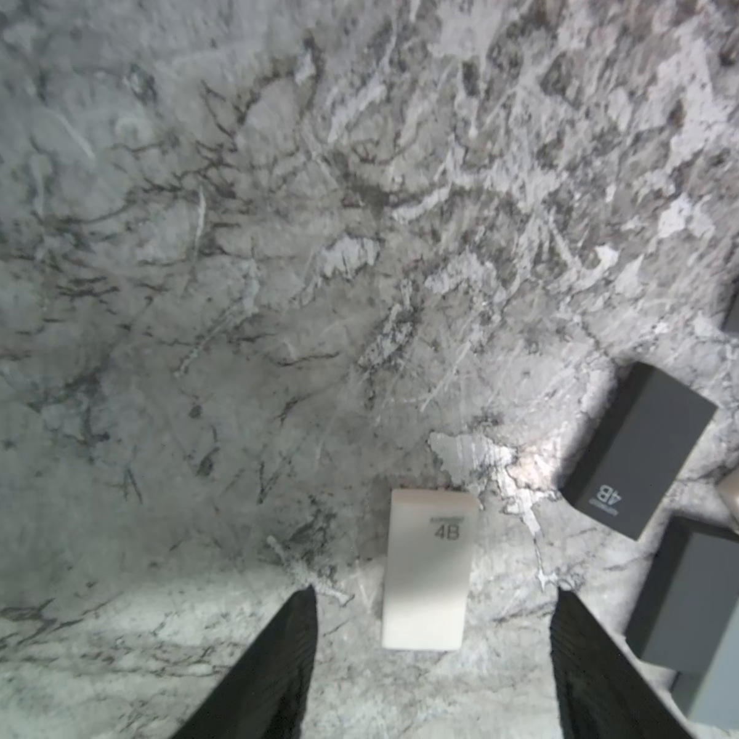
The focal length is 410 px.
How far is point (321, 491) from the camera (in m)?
0.12
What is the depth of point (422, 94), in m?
0.10
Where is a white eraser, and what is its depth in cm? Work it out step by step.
Location: (427, 569)
Edges: (422, 650), (436, 489)
Size in the image = sqrt((436 - 422)^2 + (650 - 489)^2) = 162 px
Real size: about 4.6 cm
Distance from the camera = focal length * real size / size in the image = 410 * 4.6 / 162 = 11.6 cm
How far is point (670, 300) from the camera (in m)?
0.12
